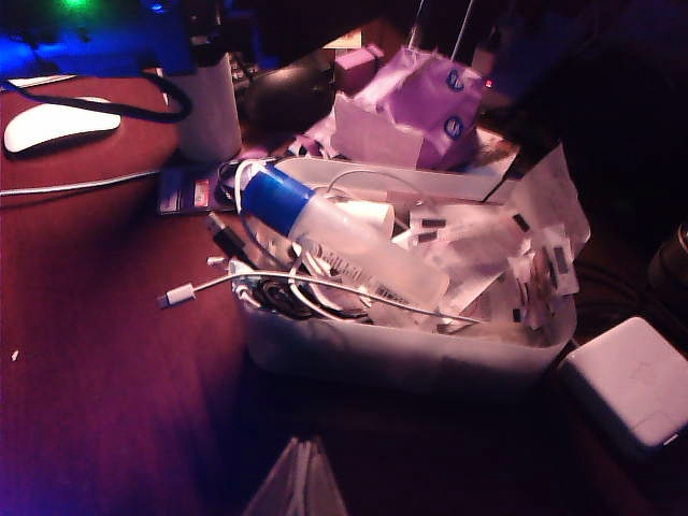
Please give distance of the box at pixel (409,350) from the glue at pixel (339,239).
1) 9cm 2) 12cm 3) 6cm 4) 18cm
1

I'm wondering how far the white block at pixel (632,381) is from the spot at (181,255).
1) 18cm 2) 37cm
2

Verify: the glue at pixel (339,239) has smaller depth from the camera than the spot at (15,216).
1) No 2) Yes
2

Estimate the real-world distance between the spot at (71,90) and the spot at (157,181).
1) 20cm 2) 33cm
1

